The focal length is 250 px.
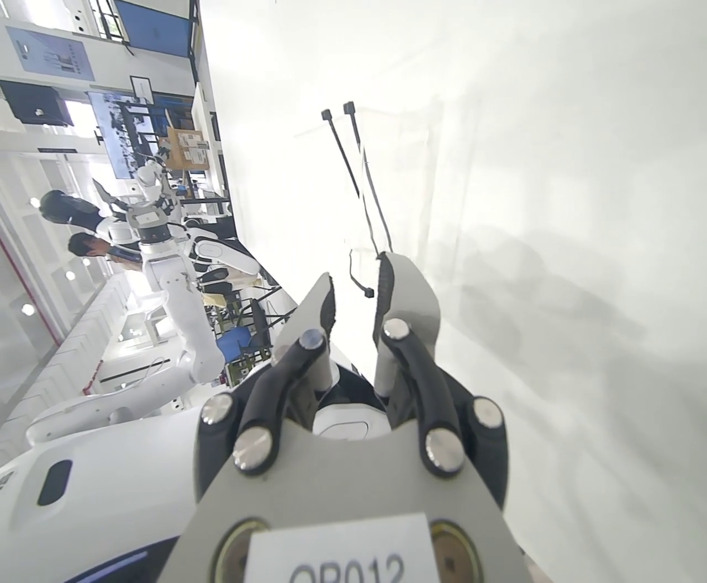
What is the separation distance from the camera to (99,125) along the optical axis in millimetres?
3156

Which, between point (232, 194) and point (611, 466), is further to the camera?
point (232, 194)

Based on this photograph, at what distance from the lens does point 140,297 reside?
4.327m

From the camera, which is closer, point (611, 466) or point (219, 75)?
point (611, 466)

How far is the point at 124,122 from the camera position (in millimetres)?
3203

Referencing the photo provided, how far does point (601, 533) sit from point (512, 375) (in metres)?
0.063

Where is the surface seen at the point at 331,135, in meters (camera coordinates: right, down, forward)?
(-0.037, -0.127, 0.226)

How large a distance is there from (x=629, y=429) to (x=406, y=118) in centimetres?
17.1

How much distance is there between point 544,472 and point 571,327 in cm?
7.2

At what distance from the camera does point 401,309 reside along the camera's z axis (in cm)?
9.5

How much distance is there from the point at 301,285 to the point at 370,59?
0.296 metres

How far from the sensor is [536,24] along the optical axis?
86 mm

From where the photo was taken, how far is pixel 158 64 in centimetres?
337.6

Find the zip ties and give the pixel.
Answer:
(342, 154)

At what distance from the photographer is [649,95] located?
0.222ft

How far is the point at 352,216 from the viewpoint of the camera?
223mm

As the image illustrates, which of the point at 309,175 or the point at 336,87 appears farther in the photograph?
the point at 309,175

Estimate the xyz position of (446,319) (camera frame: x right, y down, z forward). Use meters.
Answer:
(0.044, 0.027, 0.144)
